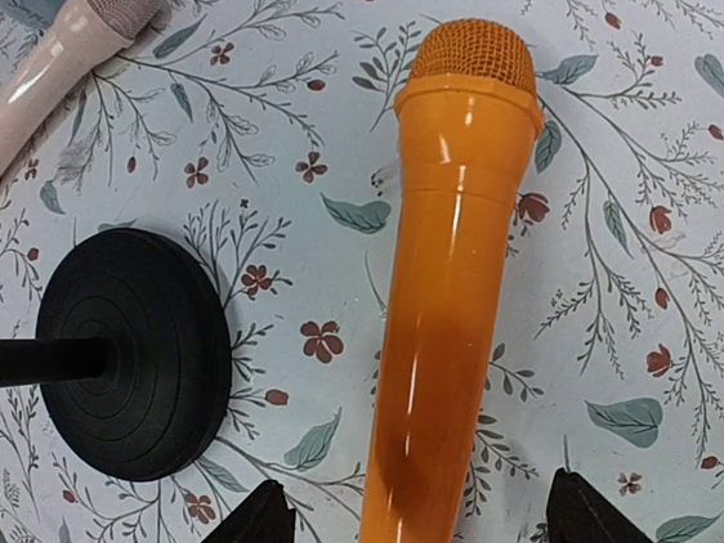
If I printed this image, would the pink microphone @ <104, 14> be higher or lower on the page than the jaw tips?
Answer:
The pink microphone @ <104, 14> is higher in the image.
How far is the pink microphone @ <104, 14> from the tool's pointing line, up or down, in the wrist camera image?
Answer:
Nudge it 5.5 in up.
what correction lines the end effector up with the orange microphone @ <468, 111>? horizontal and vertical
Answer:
Approximately 0.6 in to the right and 3.1 in up.
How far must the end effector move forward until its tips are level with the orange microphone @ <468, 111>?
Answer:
2.6 in.
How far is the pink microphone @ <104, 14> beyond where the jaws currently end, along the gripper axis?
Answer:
5.1 in ahead.
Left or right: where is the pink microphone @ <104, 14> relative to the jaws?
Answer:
Should be left.
